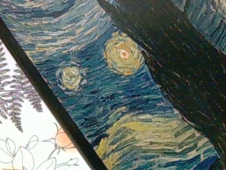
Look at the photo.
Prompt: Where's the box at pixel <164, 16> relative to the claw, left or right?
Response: Right for the box at pixel <164, 16>.

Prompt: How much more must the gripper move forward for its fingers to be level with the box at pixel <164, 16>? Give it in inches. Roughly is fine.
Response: Estimated 1 in.

